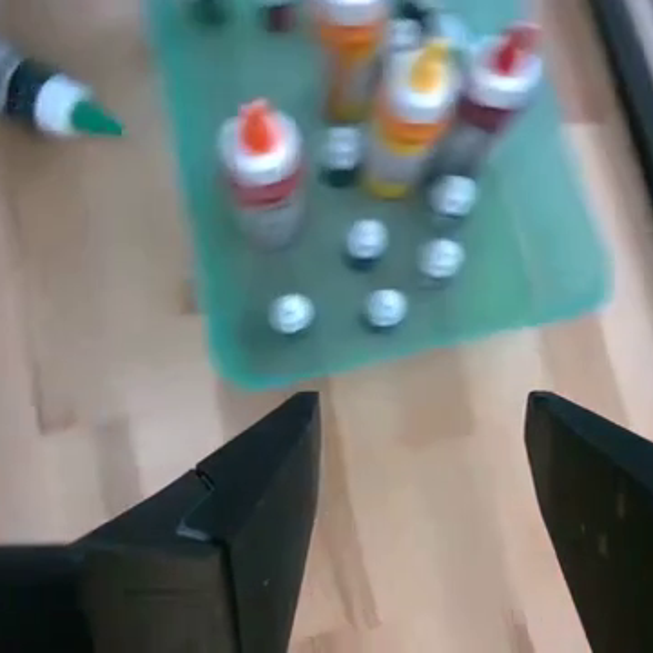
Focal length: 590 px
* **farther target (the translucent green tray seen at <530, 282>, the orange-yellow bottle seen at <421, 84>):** translucent green tray
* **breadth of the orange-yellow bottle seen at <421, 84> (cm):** 3.2
